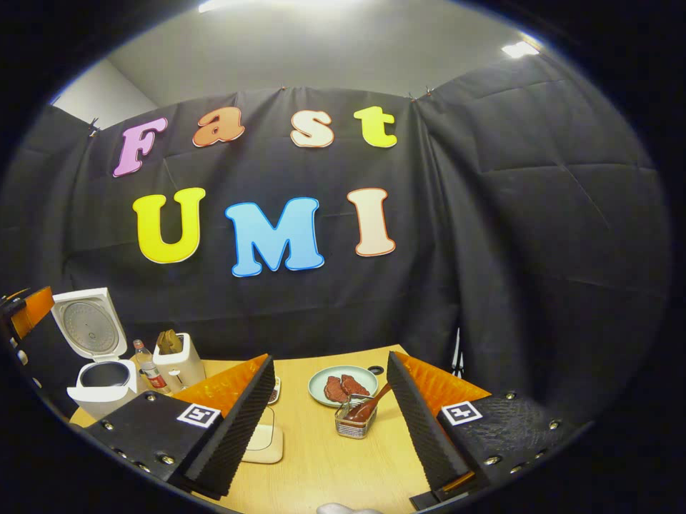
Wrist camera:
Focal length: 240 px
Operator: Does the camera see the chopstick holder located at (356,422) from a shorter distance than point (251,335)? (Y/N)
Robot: Y.
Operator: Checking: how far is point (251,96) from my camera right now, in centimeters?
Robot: ~77.0 centimeters.
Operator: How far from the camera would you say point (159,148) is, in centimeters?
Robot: ~64.9 centimeters.
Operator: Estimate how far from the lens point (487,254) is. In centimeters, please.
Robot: ~78.1 centimeters.
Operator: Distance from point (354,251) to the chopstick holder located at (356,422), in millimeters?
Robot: ~698 millimeters.
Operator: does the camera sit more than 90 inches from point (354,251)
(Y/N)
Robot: N.
